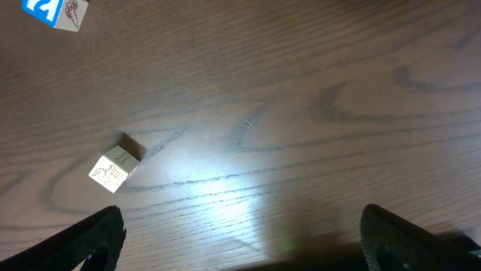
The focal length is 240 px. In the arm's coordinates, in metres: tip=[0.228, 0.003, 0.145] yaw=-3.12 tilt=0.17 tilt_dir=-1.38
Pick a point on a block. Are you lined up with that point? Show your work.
Block: at (116, 165)
Where the gripper would land: (243, 128)
Offset right in the picture: about -0.123 m
Offset up in the picture: about -0.032 m
Picture right, in the arm's axes = (cos(yaw), sin(yaw)) = (cos(-3.12), sin(-3.12)) = (-1.000, -0.022)
Picture up, in the arm's axes = (-sin(yaw), cos(yaw)) = (0.022, -1.000)
Move = offset right * picture right + offset up * picture up = -0.123 * (-1.000, -0.022) + (-0.032) * (0.022, -1.000) = (0.122, 0.035) m
Goal = tip + move = (0.228, 0.003) + (0.122, 0.035) = (0.350, 0.038) m
Distance to move = sqrt(0.122^2 + 0.035^2) = 0.127 m
Lined up (within 0.02 m)? 0.127 >= 0.02, so no
